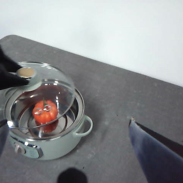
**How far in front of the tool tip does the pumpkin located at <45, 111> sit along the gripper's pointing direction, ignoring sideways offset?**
about 14.0 in

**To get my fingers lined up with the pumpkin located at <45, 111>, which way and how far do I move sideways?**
2.9 in left

